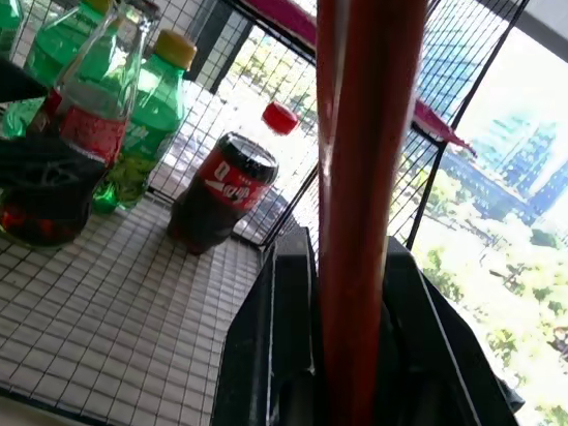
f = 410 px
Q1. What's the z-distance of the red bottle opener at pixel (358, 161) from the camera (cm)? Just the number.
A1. 5.1

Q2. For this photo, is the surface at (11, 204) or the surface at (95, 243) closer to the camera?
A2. surface at (11, 204)

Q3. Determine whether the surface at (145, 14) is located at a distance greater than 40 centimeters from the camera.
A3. No.

